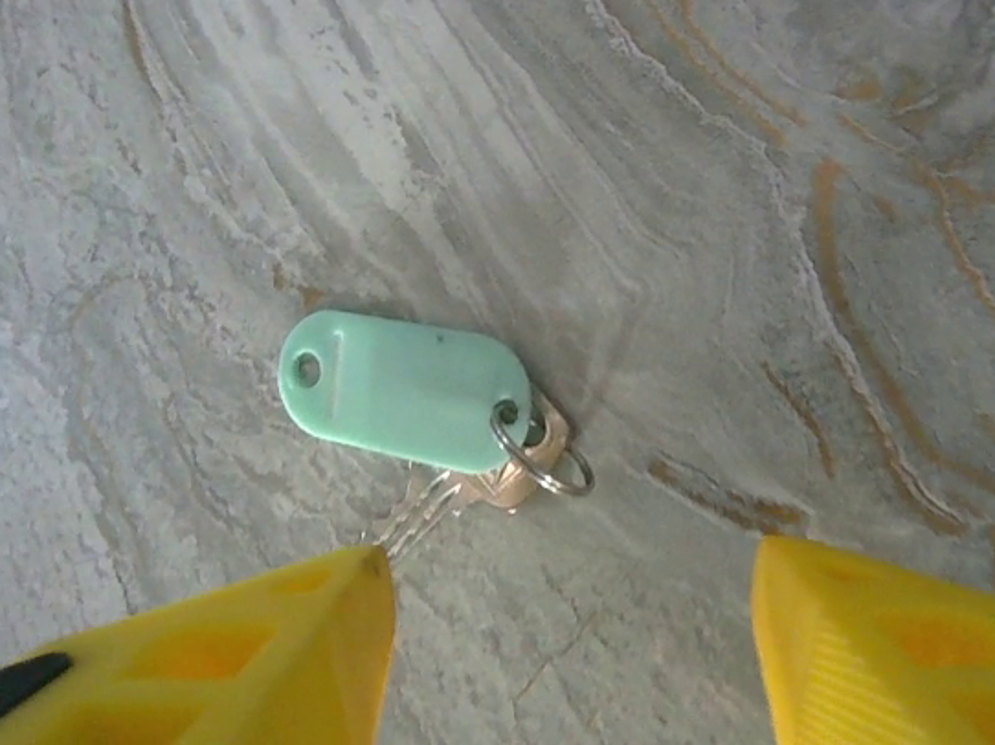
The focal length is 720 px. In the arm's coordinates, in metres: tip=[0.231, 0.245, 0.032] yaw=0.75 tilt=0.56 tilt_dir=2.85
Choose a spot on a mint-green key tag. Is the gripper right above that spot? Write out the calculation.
Mint-green key tag: at (402, 389)
Going straight down, the gripper lands at: (608, 538)
Gap right in the picture ≈ -0.033 m
Gap up in the picture ≈ 0.023 m
Picture right, in the arm's axes = (cos(yaw), sin(yaw)) = (cos(0.75), sin(0.75)) = (0.732, 0.682)
Picture up, in the arm's axes = (-sin(yaw), cos(yaw)) = (-0.682, 0.732)
Move = gap right × picture right + gap up × picture up = -0.033 × (0.732, 0.682) + 0.023 × (-0.682, 0.732) = (-0.040, -0.006) m
Target = tip + move = (0.231, 0.245) + (-0.040, -0.006) = (0.191, 0.239) m
Distance to move = √((-0.040)² + (-0.006)²) = 0.040 m
Lined up (within 0.02 m)? 0.040 ≥ 0.02, so no
